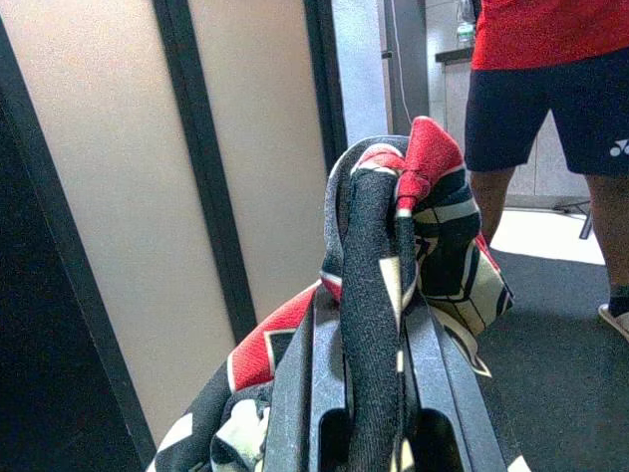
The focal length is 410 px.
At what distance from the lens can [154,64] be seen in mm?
669

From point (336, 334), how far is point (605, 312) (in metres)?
1.248

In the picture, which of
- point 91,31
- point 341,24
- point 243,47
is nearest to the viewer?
point 91,31

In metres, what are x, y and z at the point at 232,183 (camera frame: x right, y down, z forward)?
(-0.162, -0.103, 0.801)

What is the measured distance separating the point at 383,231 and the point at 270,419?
40 millimetres

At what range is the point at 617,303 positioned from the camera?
3.337 ft

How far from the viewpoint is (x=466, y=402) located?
6.8 centimetres

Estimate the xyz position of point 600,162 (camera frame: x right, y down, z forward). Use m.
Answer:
(0.629, -0.161, 0.882)

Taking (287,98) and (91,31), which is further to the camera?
(287,98)

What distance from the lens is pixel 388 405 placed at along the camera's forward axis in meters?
0.068

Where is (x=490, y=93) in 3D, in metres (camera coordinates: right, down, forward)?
(0.415, -0.336, 0.944)

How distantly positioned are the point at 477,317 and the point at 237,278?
75.5 centimetres

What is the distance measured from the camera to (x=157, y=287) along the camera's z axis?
2.418ft

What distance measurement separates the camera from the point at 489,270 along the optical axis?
0.112 m

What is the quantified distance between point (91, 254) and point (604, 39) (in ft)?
3.394

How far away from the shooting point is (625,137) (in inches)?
32.86

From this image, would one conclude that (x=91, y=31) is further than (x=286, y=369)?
Yes

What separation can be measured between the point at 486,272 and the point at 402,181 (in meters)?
0.047

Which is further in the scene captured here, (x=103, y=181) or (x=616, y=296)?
(x=616, y=296)

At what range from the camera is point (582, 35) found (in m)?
0.807

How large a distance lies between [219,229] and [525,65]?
0.753 m

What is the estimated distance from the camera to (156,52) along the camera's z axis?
2.188 feet

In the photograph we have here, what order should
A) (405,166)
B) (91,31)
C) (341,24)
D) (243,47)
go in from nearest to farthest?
1. (405,166)
2. (91,31)
3. (243,47)
4. (341,24)
